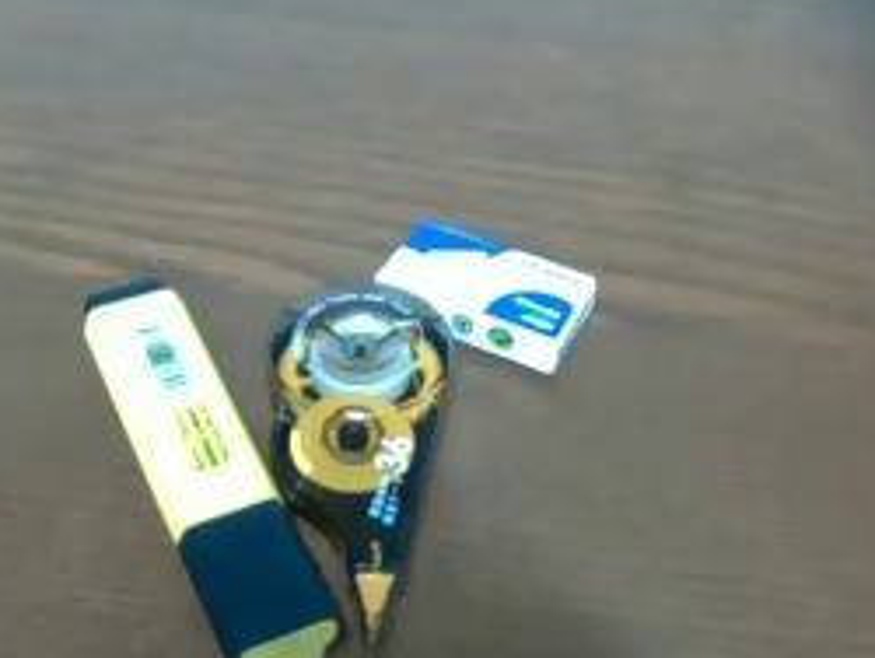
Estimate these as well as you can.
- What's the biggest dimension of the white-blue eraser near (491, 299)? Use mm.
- 55 mm.
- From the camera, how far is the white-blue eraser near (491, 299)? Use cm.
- 30.1 cm.
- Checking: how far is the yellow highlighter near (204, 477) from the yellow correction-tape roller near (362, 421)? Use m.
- 0.039 m.
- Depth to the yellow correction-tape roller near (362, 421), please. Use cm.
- 27.0 cm.
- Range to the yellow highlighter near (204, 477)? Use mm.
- 253 mm.
